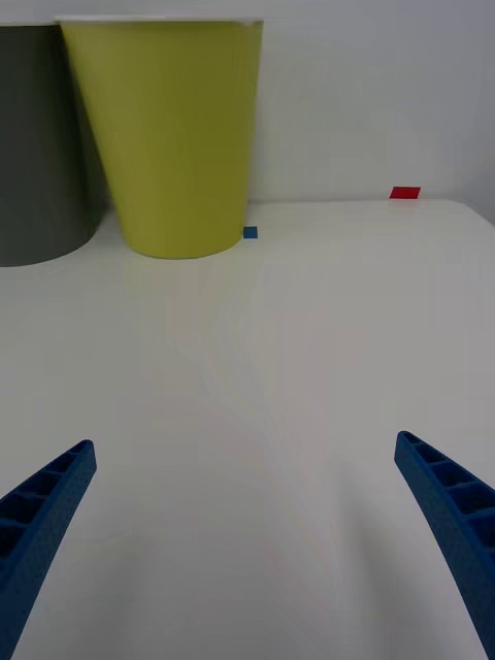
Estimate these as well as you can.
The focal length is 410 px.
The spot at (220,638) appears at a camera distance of 7.3 inches.
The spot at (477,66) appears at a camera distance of 20.9 inches.
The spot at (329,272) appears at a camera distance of 17.9 inches.
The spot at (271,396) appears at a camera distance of 12.1 inches.
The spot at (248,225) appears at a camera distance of 22.2 inches.
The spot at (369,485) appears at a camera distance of 9.7 inches.
